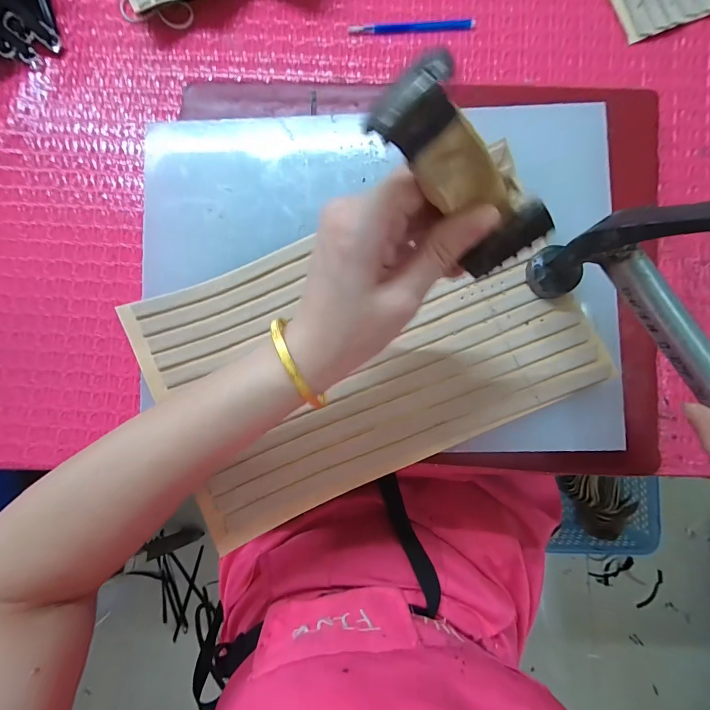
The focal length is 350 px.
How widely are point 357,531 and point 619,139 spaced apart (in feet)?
1.402

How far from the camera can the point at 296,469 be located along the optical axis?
25.5 centimetres

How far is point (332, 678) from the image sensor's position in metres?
0.181

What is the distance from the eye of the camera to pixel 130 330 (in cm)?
24.1

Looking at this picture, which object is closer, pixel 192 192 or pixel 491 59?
pixel 192 192

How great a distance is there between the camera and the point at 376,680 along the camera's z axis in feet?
0.586

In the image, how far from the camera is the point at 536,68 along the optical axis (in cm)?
30.6

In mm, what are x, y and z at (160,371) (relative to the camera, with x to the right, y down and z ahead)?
(-136, 11, 243)

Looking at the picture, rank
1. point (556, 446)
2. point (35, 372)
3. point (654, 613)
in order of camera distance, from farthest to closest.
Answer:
point (654, 613) > point (35, 372) > point (556, 446)

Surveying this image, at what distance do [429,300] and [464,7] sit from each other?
0.927 ft

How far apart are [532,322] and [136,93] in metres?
0.405

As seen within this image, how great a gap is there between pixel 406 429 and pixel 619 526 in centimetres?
105.2

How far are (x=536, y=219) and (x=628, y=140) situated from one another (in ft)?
0.767

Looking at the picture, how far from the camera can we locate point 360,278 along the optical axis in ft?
0.464

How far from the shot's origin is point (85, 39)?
325 mm

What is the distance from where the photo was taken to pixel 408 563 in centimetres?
32.0

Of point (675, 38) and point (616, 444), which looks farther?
point (675, 38)

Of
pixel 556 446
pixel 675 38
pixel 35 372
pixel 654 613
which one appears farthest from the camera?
pixel 654 613

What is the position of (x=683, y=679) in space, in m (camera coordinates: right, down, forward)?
(0.899, 0.885, 0.948)

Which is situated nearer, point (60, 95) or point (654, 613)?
point (60, 95)

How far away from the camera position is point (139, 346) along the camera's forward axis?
24.0cm

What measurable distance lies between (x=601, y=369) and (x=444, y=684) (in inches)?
8.53

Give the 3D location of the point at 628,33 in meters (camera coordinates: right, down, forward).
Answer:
(0.238, -0.280, 0.302)
